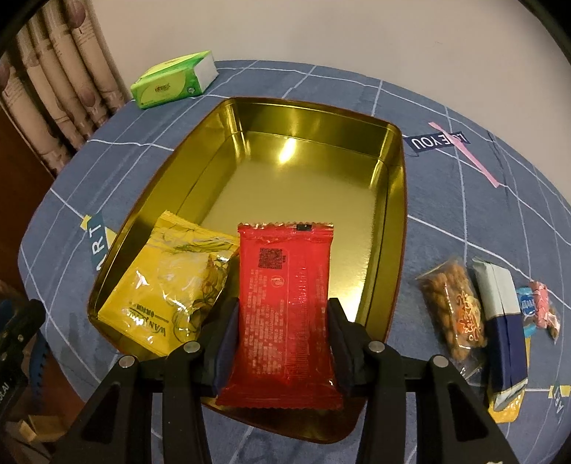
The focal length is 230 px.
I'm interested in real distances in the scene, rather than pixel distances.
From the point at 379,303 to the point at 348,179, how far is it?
0.119 metres

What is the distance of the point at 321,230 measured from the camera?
14.1 centimetres

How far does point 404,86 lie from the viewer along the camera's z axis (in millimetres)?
310

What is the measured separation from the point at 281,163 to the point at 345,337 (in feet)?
0.570

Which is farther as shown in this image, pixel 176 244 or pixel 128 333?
pixel 176 244

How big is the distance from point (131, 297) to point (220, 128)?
179mm

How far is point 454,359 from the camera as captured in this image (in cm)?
11.8

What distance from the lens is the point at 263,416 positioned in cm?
8.4

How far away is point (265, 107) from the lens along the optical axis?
0.205 m

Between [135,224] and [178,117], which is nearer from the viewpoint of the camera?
[135,224]

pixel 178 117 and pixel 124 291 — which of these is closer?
pixel 124 291

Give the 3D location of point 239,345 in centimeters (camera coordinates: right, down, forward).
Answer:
(-2.2, 5.5, 9.9)

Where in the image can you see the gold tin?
(394, 202)

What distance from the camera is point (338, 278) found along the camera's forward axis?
0.158m

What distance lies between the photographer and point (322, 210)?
18.6 cm

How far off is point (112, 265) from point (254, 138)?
18.9 centimetres

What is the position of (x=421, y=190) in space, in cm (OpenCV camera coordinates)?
(13.7, -4.3, 19.7)

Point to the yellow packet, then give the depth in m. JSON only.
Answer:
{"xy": [166, 290], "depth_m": 0.111}

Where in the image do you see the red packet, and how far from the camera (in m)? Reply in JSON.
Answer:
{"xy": [286, 312], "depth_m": 0.110}

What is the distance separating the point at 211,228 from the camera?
18.3 cm
